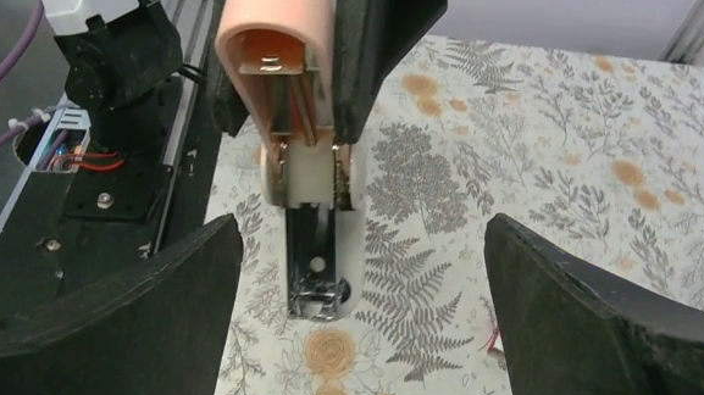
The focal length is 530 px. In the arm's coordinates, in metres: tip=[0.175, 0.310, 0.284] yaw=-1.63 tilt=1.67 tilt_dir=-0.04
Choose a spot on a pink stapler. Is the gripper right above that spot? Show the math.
Pink stapler: pixel (283, 45)
Where the gripper would land: (356, 244)
Gap right in the picture ≈ -0.024 m
Gap up in the picture ≈ 0.000 m
Picture right, in the arm's axes = (cos(yaw), sin(yaw)) = (cos(-1.63), sin(-1.63)) = (-0.059, -0.998)
Picture up, in the arm's axes = (-sin(yaw), cos(yaw)) = (0.998, -0.059)
Move = gap right * picture right + gap up * picture up = -0.024 * (-0.059, -0.998) + 0.000 * (0.998, -0.059) = (0.001, 0.024) m
Target = tip + move = (0.175, 0.310) + (0.001, 0.024) = (0.176, 0.334) m
Length of the move = sqrt(0.001^2 + 0.024^2) = 0.024 m
Lined up (within 0.02 m)? 0.024 >= 0.02, so no
